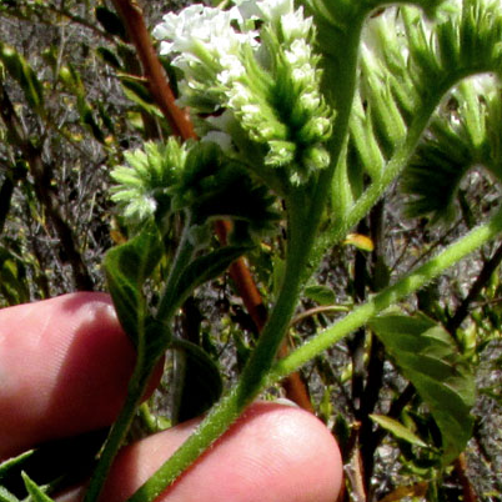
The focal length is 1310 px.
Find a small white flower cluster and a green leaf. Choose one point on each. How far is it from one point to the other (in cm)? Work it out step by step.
Small white flower cluster: at (448, 39), depth ≈ 15.5 cm
Green leaf: at (432, 374), depth ≈ 16.7 cm
Difference across the image ≈ 4.1 cm
Depth difference = 16.7 - 15.5 = 1.2 cm
Straight-line distance = √(difference across the image² + depth difference²) = √(4.1² + 1.2²) = 4.3 cm
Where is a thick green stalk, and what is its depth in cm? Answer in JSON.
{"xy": [276, 324], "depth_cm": 16.1}
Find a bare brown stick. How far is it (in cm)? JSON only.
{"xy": [222, 226], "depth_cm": 19.4}
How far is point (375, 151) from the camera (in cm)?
16.1
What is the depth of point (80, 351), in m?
0.19
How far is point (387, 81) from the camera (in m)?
0.16
